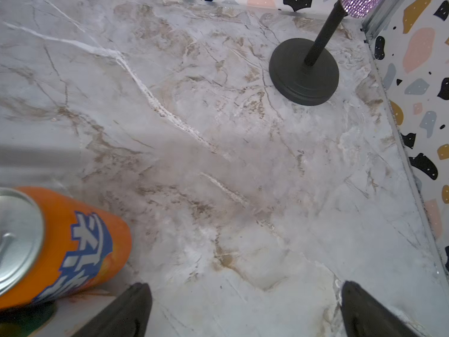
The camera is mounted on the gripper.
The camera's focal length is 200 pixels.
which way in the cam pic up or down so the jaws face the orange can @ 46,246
up
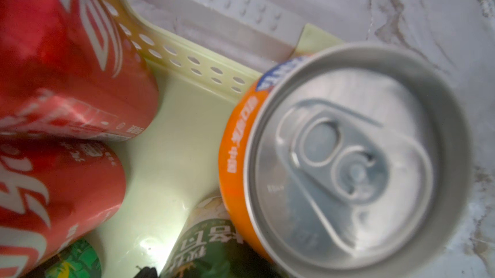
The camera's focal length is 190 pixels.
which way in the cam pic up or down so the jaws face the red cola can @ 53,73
up
